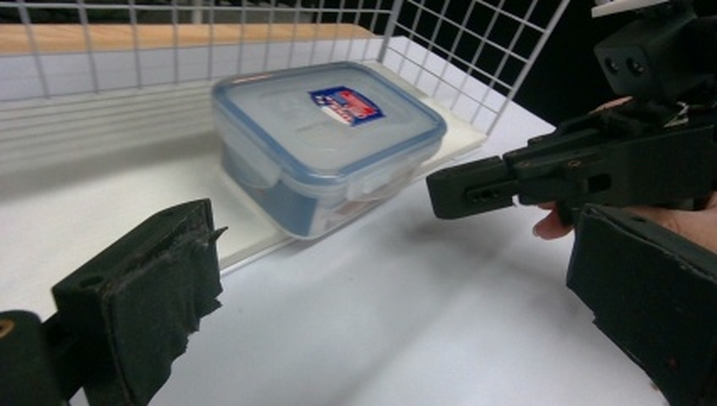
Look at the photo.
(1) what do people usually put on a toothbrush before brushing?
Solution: toothpaste
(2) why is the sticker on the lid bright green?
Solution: it isn't green, the sticker on the lid is red and blue.
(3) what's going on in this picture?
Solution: a clear plastic food container with a lid sits on a white surface by a wire rack, with black gripper parts around it and someone's fingers showing on the right.
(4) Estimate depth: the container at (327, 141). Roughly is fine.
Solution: Approx. 18 cm.
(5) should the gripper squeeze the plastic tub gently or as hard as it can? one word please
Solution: gently
